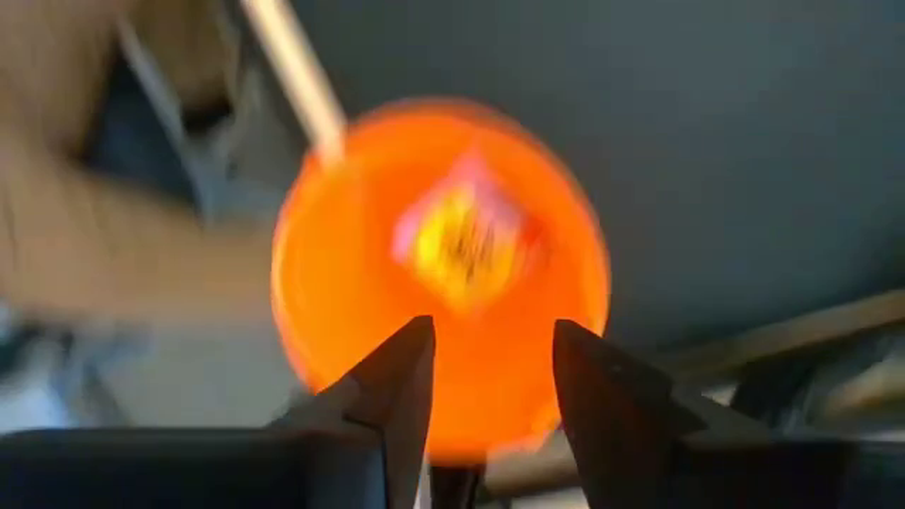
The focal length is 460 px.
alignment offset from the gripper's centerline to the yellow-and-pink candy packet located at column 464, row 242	0.7 cm to the left, 3.1 cm down
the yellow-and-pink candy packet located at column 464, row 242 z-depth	26.5 cm
